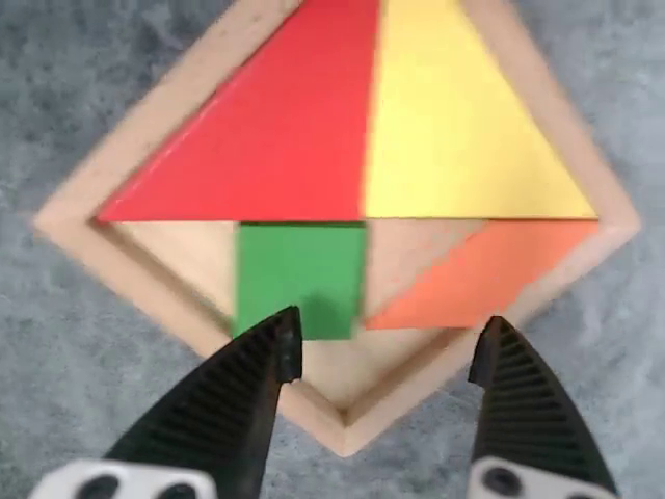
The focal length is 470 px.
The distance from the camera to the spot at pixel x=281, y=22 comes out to 0.124 metres.
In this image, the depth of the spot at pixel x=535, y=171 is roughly 0.150 metres.
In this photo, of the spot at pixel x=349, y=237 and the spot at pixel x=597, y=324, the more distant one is the spot at pixel x=597, y=324.
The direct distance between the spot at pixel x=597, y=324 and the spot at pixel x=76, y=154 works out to 0.184 metres.
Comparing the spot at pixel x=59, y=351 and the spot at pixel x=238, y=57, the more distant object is the spot at pixel x=59, y=351.
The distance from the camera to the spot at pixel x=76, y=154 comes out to 0.129 metres.
